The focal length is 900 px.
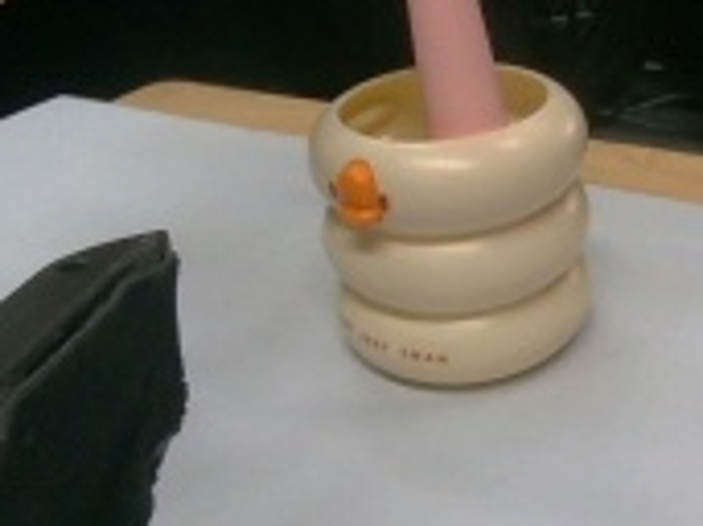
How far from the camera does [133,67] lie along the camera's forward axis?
1.200m

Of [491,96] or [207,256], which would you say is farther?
[207,256]

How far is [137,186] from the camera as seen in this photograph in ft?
1.779

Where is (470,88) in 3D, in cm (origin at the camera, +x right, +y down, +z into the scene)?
(4.1, -5.9, 29.8)

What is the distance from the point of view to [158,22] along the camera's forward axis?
4.021 ft

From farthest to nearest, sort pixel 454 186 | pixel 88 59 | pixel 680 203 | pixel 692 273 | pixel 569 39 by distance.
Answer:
pixel 569 39
pixel 88 59
pixel 680 203
pixel 692 273
pixel 454 186

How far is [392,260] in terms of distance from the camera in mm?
309

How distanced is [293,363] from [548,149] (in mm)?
137

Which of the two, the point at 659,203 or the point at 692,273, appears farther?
the point at 659,203

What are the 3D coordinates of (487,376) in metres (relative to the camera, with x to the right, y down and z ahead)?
(0.050, 0.041, 0.324)

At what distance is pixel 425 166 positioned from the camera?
0.290 meters

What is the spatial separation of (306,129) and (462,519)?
15.46 inches

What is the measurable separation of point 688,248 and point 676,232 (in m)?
0.016

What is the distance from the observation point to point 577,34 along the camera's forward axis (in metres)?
1.941

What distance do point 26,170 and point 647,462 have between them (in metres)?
0.447

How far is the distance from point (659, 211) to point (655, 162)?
101 millimetres

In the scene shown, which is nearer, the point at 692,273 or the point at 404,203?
the point at 404,203

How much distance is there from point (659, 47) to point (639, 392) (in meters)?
1.674

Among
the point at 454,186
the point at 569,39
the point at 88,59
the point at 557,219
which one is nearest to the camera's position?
the point at 454,186

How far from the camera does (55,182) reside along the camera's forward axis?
0.568 metres

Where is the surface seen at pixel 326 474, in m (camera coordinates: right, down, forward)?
(-0.007, 0.071, 0.307)

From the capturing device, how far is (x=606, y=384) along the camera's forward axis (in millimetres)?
322

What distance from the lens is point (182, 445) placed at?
0.333 meters
